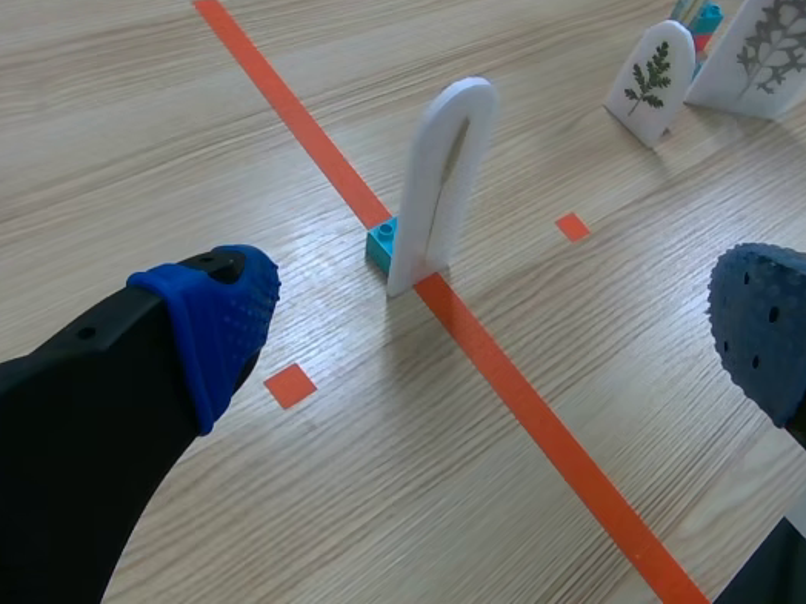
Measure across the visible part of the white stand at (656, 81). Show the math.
Physical size ≈ 5.4 cm
Endpoints: (624, 64), (684, 96)
Apparent size = √((684 - 624)² + (96 - 64)²) = 68 px
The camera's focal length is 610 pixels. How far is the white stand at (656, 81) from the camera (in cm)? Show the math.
Depth = focal length · physical size / apparent size = 610 · 5.4 / 68 = 48.4 cm
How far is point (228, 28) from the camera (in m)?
0.47
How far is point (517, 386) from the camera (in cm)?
34.2
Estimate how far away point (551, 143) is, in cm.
46.9
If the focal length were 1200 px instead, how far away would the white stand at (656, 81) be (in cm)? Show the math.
Depth = focal length · physical size / apparent size = 1200 · 5.4 / 68 = 95.3 cm
